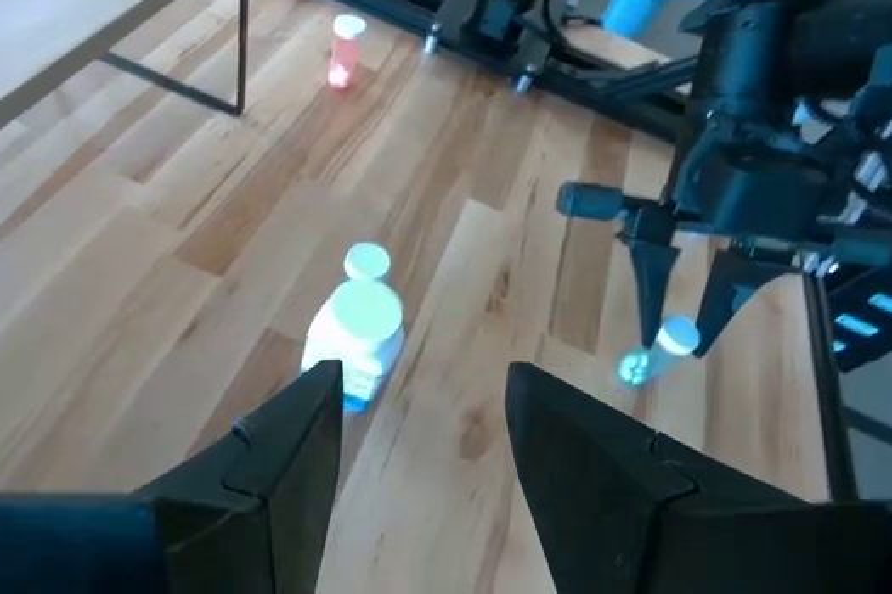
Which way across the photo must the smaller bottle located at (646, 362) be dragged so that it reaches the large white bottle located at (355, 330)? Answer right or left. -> left
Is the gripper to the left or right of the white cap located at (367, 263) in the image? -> right
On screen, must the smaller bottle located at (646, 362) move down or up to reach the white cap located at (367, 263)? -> up
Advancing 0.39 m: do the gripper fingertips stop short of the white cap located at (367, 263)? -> nope
